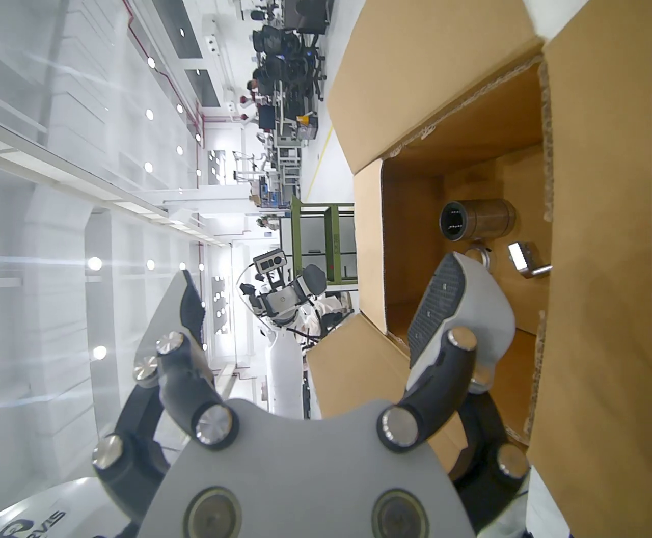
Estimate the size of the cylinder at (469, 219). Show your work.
Physical size ≈ 8.7 cm
Edge pixels: (440, 221), (515, 216)
Size in the image = √((515 - 440)² + (221 - 216)²) = 75 px
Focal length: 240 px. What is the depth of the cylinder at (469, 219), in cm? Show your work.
Distance = focal length × physical size / size in the image = 240 × 8.7 / 75 = 27.8 cm
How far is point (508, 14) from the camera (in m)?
0.106
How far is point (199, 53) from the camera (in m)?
4.663
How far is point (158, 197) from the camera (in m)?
4.733
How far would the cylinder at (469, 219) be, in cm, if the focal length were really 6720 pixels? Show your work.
Distance = focal length × physical size / size in the image = 6720 × 8.7 / 75 = 779.5 cm
